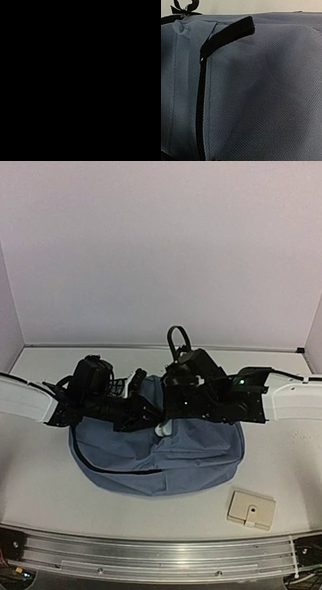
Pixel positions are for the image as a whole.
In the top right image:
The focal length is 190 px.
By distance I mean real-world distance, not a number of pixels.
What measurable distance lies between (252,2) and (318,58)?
0.746 feet

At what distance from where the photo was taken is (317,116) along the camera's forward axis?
0.160 metres

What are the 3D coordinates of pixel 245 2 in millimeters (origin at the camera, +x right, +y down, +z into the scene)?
(12, -152, 361)

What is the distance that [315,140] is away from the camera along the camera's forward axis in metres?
0.153

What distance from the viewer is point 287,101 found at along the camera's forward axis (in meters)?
0.164

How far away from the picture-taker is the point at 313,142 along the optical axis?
0.152 metres

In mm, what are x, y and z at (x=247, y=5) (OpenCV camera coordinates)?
(15, -144, 357)

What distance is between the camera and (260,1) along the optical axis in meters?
0.359

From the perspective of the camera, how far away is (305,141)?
15.1cm

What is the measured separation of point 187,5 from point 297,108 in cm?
32.1

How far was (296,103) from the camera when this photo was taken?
0.163 meters

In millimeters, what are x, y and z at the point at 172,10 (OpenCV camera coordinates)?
(-144, -148, 372)

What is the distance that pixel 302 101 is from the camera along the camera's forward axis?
16.4 cm

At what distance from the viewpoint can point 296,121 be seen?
0.516 ft
